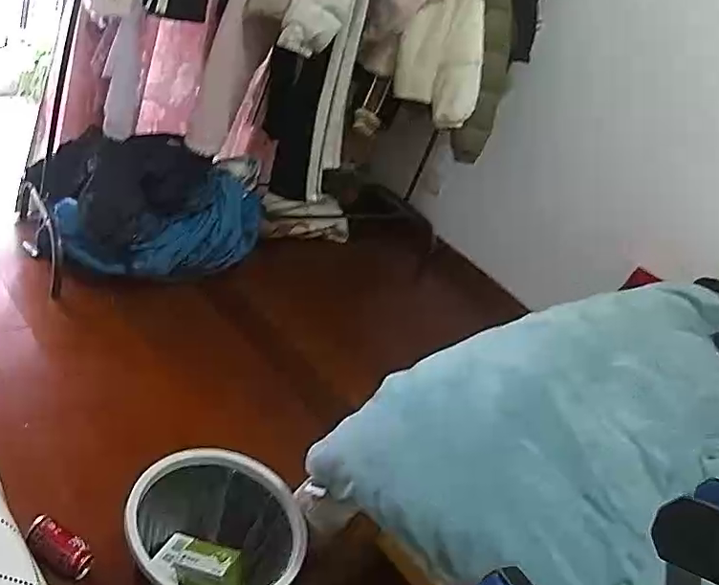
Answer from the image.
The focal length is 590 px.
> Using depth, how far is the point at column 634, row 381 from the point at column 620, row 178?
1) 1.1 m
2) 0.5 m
1)
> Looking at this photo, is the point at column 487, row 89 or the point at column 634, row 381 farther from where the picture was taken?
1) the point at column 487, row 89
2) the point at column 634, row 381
1)
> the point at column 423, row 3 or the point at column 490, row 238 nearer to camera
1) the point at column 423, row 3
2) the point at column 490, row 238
1)
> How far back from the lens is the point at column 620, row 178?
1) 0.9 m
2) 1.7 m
2)
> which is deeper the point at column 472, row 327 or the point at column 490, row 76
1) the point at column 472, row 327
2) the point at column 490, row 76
1)
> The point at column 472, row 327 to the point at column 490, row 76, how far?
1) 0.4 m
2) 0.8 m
2)
